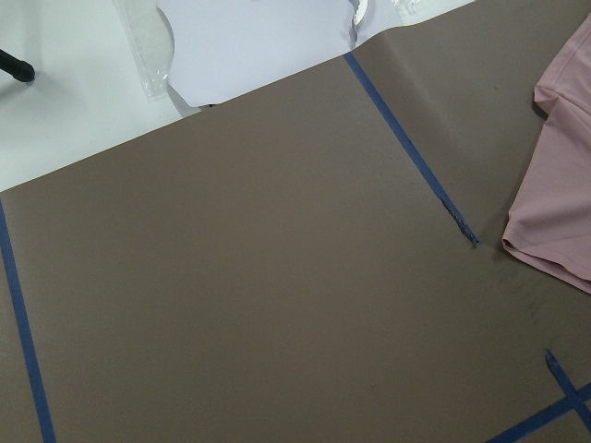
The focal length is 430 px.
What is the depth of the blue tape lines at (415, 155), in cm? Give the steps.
Actual size ≈ 25.1 cm
Edges: (346, 53), (475, 244)
Apparent size = √((475 - 346)² + (244 - 53)²) = 230 px
Distance from the camera = focal length × actual size / apparent size = 430 × 25.1 / 230 = 46.9 cm
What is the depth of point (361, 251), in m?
0.401
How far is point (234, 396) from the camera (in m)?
0.359
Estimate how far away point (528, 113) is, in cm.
44.9
